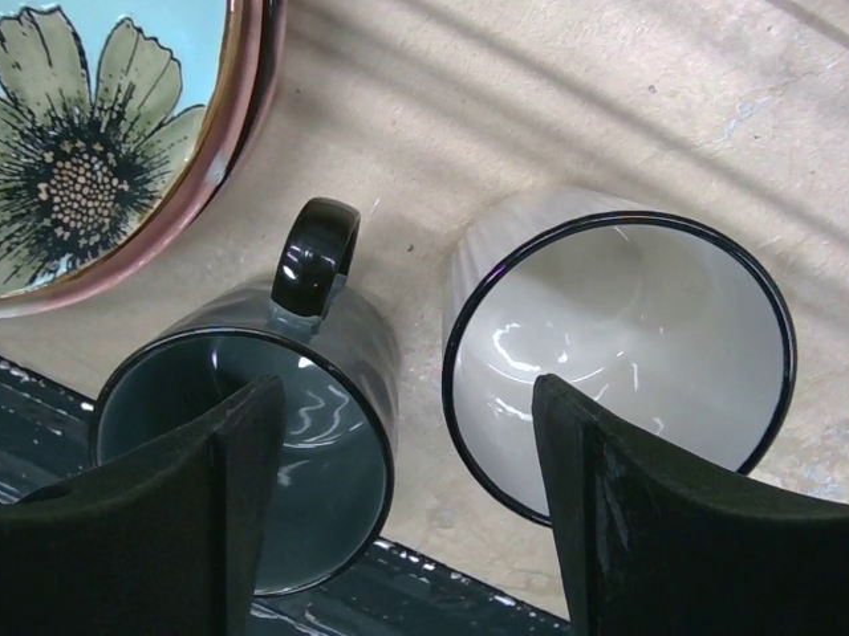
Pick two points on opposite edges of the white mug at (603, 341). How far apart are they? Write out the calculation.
Real span ≈ 8.4 cm
Edges: (442, 385), (780, 294)
Apparent span = √((780 - 442)² + (385 - 294)²) = 350 px
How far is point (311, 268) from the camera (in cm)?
15.6
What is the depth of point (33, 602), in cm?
5.6
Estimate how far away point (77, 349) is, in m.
0.252
